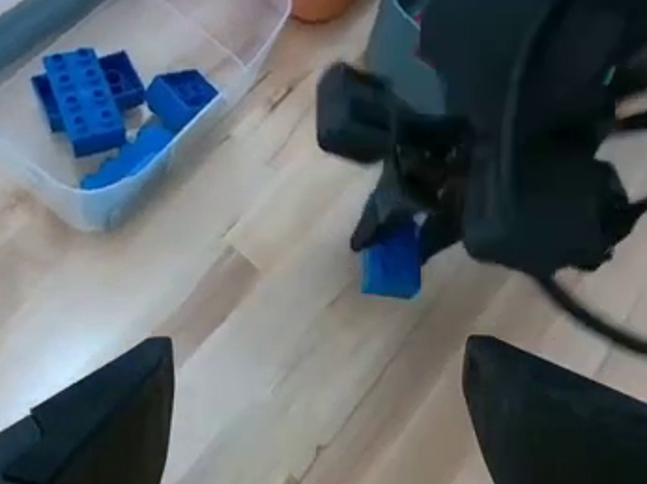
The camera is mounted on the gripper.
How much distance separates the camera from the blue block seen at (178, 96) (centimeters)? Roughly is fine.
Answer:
40 cm
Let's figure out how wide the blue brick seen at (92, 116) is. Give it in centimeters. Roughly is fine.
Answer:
3 cm
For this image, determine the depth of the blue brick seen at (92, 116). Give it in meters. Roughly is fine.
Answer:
0.36 m
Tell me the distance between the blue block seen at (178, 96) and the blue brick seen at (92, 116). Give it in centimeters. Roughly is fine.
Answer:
6 cm
